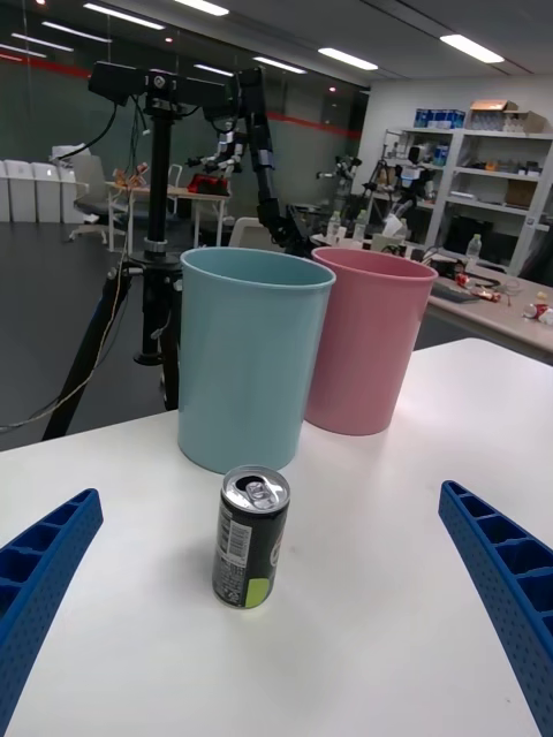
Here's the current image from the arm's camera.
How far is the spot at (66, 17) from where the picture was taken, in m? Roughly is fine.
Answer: Depth: 5.81 metres.
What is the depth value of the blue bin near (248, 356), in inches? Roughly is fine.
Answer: Around 17 inches.
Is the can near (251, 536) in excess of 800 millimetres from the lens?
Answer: No.
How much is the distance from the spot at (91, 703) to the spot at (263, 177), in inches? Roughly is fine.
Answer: They're about 29 inches apart.
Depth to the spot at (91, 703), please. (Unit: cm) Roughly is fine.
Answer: 28 centimetres or so.
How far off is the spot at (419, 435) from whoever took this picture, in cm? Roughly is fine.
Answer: The spot at (419, 435) sits about 64 centimetres away.
